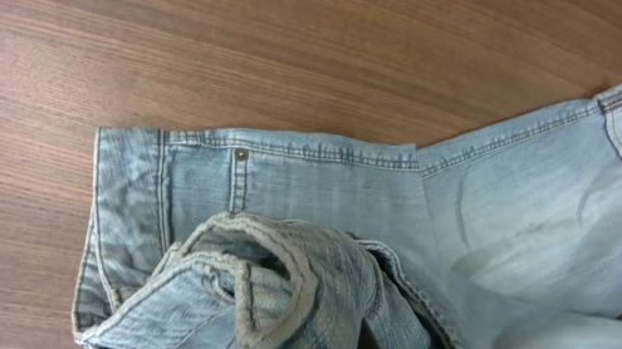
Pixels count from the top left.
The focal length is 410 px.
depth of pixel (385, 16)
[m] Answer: 0.332 meters
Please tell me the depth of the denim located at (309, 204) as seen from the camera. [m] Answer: 0.309 meters
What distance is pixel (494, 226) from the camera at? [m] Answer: 0.340 meters
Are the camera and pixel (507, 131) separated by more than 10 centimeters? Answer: yes
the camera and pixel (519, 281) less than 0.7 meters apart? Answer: yes
